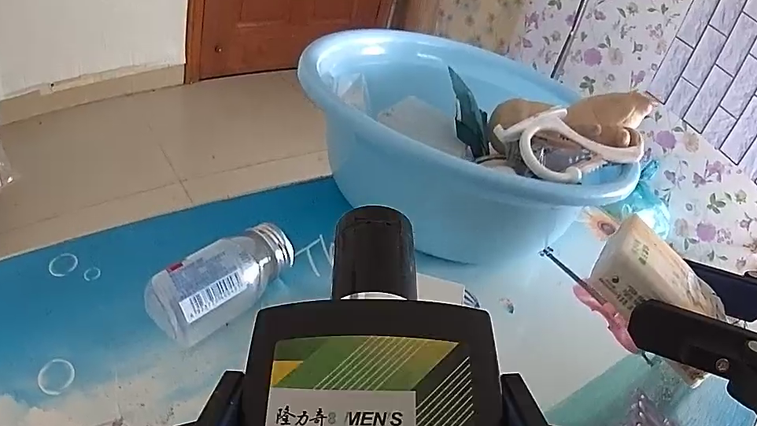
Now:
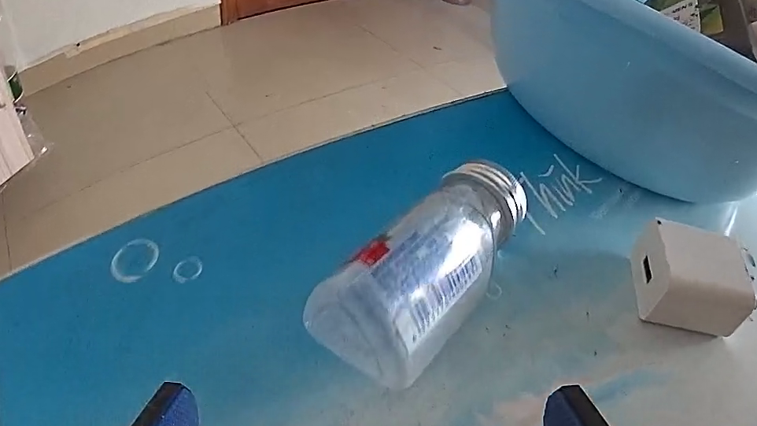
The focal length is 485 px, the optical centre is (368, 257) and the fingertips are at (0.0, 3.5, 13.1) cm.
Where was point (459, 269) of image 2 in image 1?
[225, 283]
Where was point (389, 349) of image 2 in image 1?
[178, 322]
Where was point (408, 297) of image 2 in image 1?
[189, 292]
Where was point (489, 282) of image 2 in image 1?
[260, 297]
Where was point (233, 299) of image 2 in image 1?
[112, 292]
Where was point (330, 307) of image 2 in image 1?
[150, 292]
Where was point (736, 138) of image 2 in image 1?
[488, 215]
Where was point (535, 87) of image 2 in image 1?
[340, 175]
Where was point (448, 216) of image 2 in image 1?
[225, 252]
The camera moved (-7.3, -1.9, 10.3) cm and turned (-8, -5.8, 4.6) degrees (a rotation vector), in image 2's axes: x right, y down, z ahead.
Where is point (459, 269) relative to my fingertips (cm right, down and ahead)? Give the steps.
In image 1: (225, 283)
Lens distortion: small
With the camera's turn undone = (225, 283) rotated by (8, 5.8, -4.6) degrees = (277, 225)
Parallax in x = 277 − 459 = -182 px
Pixels from centre = 277 − 368 = -91 px
Depth = (focal length × move right − pixels from centre × move ahead) / parallax = (485 × (-7.3) − (-91) × 10.3) / (-182) = (-3540.5 − (-937.3)) / (-182) = -2603.2 / (-182) = 14.3 cm
Right of the camera = (x − centre x) × depth / focal length = (459 − 368) × 14.3 / 485 = 2.7 cm
Down from the camera = (y − centre y) × depth / focal length = (269 − 257) × 14.3 / 485 = 0.4 cm
From the fingertips = (right, down, depth) − fingertips = (2.7, 0.4, 14.3) − (0.0, 3.5, 13.1) = (2.7, -3.1, 1.2) cm
Between the fingers? no
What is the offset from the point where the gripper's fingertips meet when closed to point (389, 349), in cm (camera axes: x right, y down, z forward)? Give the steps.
In image 1: (178, 322)
Lens distortion: too large to triangulate
Depth by eye ≈ 12.5 cm
Right of the camera = (x − centre x) × depth / focal length = (389 − 368) × 12.5 / 485 = 0.5 cm
Down from the camera = (y − centre y) × depth / focal length = (349 − 257) × 12.5 / 485 = 2.4 cm
From the fingertips = (right, down, depth) − fingertips = (0.5, 2.4, 12.5) − (0.0, 3.5, 13.1) = (0.5, -1.1, -0.6) cm
Between the fingers? maybe
